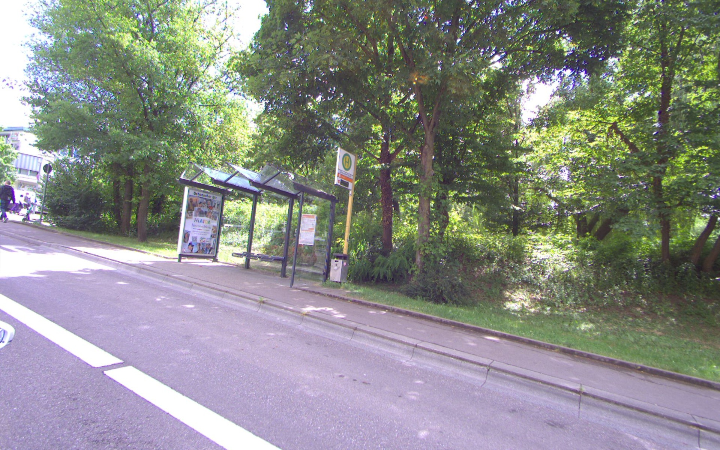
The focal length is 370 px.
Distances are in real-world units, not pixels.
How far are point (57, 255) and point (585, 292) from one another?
14.8 m

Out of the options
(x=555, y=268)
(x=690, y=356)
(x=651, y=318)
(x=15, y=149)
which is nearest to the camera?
(x=690, y=356)

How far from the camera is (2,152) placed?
44363mm

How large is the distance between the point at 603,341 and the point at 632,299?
4317mm

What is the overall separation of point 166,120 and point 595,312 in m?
17.0

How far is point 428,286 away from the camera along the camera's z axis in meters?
9.49

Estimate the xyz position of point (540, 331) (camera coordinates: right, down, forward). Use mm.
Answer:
(3415, 1778, 7079)

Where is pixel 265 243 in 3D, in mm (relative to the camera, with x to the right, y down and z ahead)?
(-4404, 384, 16925)

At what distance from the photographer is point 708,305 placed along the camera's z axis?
953 cm

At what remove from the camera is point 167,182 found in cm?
1668

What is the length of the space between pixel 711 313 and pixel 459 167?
7.55 meters

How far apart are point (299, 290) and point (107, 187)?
1984 cm

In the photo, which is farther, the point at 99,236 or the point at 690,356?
the point at 99,236

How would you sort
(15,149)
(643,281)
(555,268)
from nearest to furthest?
1. (643,281)
2. (555,268)
3. (15,149)

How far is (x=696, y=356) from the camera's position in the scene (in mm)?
6777

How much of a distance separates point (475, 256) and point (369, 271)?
407 centimetres

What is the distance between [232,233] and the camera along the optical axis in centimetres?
1882

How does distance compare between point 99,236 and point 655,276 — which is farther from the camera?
point 99,236

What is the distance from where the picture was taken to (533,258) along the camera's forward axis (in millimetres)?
12448

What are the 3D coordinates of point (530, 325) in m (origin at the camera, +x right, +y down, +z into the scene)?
(3.56, 1.83, 7.79)

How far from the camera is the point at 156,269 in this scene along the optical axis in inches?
347

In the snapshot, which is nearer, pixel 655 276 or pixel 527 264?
pixel 655 276

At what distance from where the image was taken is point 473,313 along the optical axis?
8.41 m
